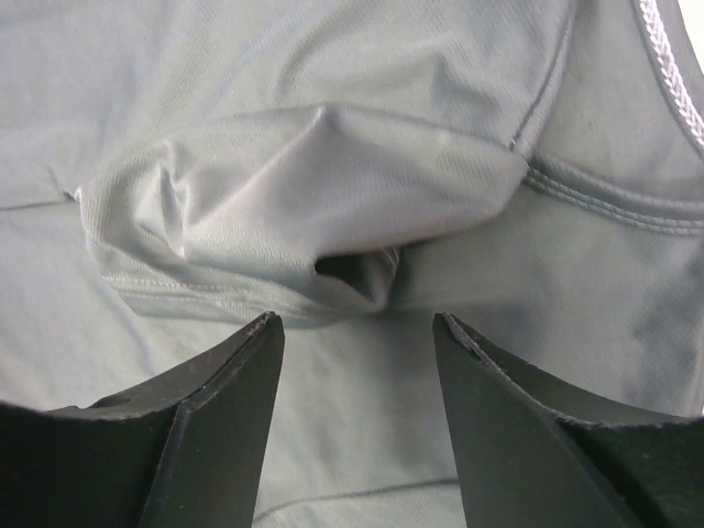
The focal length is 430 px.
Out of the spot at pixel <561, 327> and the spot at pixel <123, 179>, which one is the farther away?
the spot at pixel <123, 179>
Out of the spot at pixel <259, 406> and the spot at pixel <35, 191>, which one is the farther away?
the spot at pixel <35, 191>
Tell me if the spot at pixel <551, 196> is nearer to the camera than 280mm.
yes
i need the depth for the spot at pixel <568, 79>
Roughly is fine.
134mm
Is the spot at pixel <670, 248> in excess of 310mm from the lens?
no
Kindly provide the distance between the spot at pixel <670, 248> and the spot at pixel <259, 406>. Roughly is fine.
132mm
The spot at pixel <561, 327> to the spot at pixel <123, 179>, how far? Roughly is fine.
180mm
